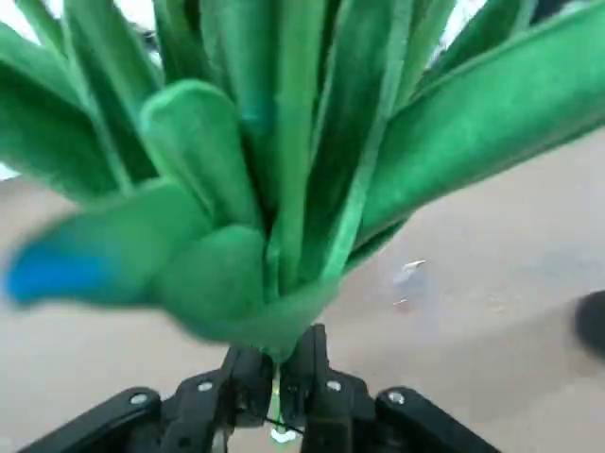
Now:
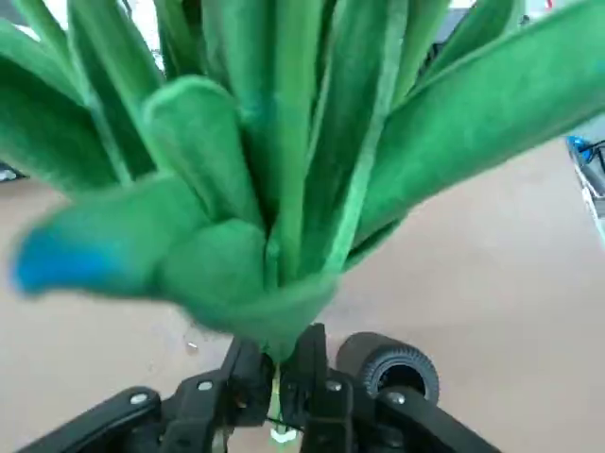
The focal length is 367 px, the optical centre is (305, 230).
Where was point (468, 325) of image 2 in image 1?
out of view
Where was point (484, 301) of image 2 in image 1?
out of view
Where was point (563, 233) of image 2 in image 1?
out of view
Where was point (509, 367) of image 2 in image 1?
out of view
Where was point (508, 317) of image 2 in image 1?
out of view
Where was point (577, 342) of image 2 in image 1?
out of view
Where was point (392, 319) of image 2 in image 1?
out of view
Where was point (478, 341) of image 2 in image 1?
out of view
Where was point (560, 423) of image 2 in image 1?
out of view
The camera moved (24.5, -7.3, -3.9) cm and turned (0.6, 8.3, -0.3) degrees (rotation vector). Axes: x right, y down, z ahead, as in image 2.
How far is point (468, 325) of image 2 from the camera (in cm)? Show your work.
In image 1: out of view, so can't triangulate
Depth by eye ≈ 61.1 cm
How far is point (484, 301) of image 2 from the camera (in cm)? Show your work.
In image 1: out of view, so can't triangulate
Depth by eye ≈ 62.0 cm
